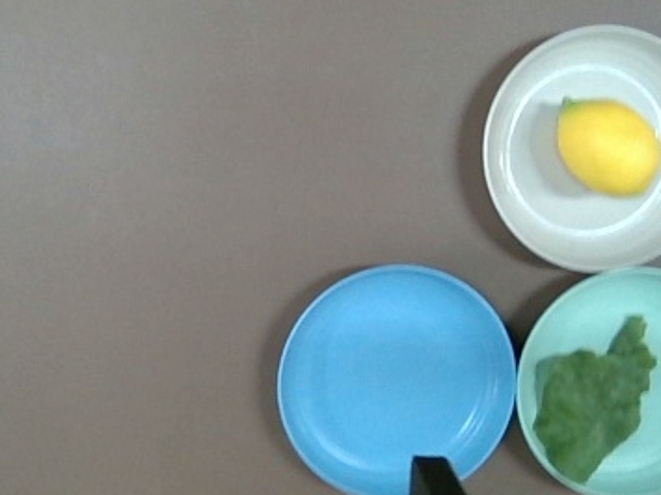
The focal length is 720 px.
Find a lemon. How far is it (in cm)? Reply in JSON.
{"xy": [607, 146], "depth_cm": 55.1}
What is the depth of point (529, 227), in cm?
59.5
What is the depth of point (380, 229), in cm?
60.7
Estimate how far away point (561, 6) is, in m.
0.599
